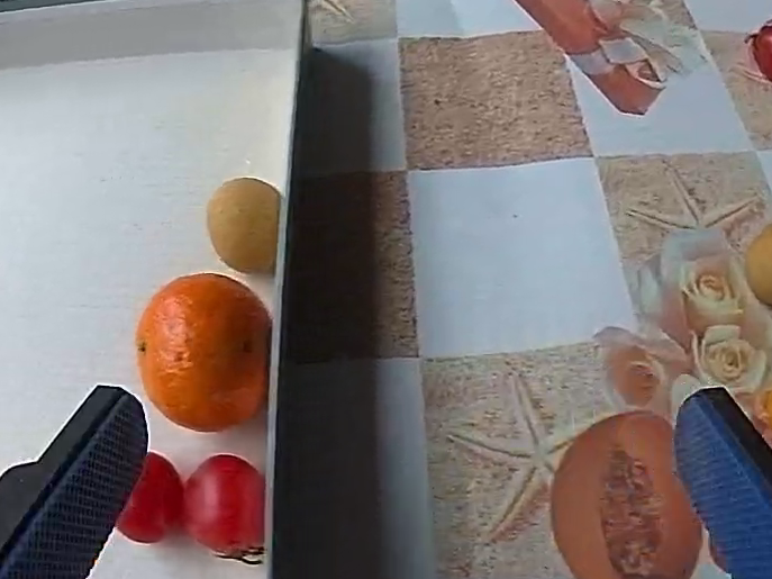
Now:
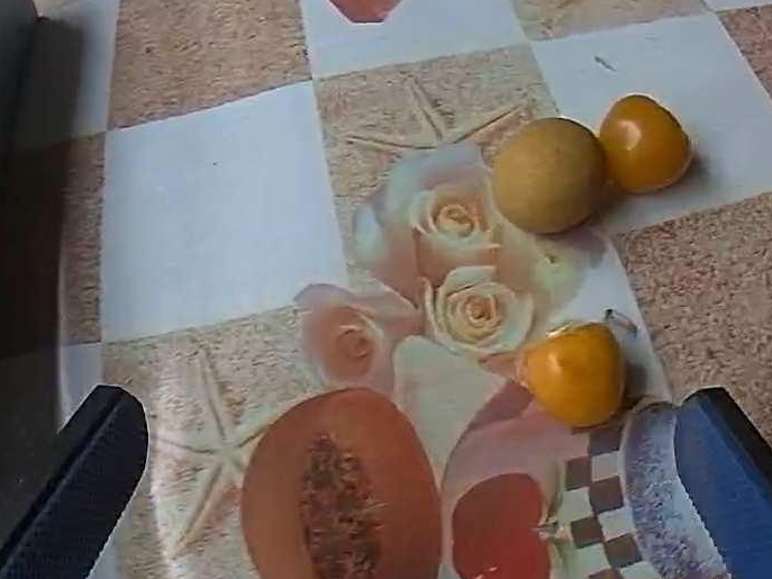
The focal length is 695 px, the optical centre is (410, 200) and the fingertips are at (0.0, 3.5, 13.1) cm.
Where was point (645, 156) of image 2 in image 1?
out of view
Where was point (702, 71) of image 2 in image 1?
out of view
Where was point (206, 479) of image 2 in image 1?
[520, 478]
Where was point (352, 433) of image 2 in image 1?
[640, 446]
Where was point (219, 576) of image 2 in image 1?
[527, 558]
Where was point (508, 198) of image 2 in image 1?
[764, 276]
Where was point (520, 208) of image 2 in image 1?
out of view
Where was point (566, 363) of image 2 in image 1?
out of view
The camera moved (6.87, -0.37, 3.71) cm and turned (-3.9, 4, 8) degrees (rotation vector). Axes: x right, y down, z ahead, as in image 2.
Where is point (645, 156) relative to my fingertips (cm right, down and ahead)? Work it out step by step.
In image 1: out of view, so can't triangulate
Depth ≈ 15.4 cm
Right of the camera ≈ 5.4 cm
Down from the camera ≈ -1.0 cm
From the fingertips = (right, down, depth) − fingertips = (5.4, -1.0, 15.4) − (0.0, 3.5, 13.1) = (5.4, -4.5, 2.3) cm
Is that point where the fingertips would close? no
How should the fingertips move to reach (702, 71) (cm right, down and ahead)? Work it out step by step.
In image 1: out of view, so can't triangulate
Depth ≈ 18.7 cm
Right of the camera ≈ 8.5 cm
Down from the camera ≈ -3.8 cm
From the fingertips = (right, down, depth) − fingertips = (8.5, -3.8, 18.7) − (0.0, 3.5, 13.1) = (8.5, -7.3, 5.6) cm
Is that point where the fingertips would close? no
